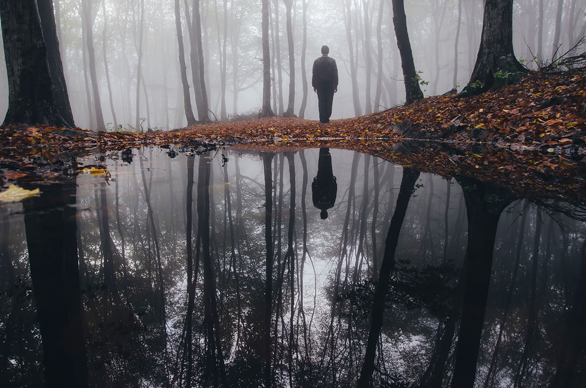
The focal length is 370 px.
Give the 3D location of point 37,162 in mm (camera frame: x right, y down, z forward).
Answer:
(-2482, -304, 3577)

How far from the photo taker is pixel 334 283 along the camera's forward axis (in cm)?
142

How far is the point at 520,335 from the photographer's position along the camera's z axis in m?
1.08

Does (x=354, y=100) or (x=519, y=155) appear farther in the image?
(x=354, y=100)

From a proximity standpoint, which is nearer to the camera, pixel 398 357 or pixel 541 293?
pixel 398 357

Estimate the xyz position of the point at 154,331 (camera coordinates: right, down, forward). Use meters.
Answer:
(-0.40, 0.40, 1.07)

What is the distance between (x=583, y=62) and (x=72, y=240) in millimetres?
7924

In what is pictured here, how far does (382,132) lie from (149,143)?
478 centimetres

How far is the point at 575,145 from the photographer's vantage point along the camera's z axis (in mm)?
4206

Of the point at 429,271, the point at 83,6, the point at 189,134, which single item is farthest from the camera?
the point at 83,6

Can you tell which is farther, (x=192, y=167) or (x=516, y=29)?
(x=516, y=29)

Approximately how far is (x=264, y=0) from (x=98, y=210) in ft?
50.0

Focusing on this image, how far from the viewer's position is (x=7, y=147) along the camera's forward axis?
4.17 meters

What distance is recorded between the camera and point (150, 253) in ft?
5.50

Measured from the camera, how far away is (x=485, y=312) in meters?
1.24

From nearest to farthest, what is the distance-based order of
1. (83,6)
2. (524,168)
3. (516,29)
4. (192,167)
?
1. (524,168)
2. (192,167)
3. (83,6)
4. (516,29)

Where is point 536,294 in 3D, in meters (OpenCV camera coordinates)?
(0.88, 0.37, 1.34)

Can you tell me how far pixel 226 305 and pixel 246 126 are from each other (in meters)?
10.6

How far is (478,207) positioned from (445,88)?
161 ft

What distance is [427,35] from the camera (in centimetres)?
4163

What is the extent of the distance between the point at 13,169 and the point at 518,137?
5.69 meters

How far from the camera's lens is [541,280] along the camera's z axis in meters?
1.46

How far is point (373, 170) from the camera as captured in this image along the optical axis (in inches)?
153
